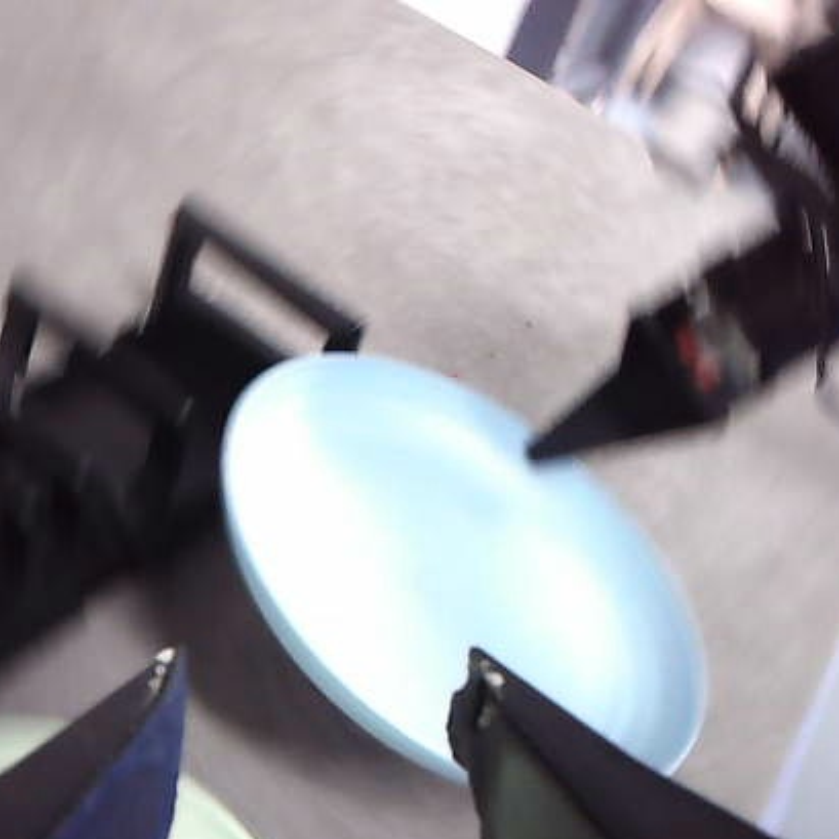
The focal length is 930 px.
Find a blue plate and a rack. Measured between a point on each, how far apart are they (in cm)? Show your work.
Blue plate: pixel (454, 556), depth ≈ 40.8 cm
Rack: pixel (46, 454), depth ≈ 34.1 cm
Offset in the image plane ≈ 16.4 cm
Depth offset = 40.8 - 34.1 = 6.7 cm
Straight-line distance = sqrt(offset in the image plane^2 + depth offset^2) = sqrt(16.4^2 + 6.7^2) = 17.7 cm
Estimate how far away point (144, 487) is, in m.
0.391
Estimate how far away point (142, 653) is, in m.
0.382
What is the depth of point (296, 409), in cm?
39.2
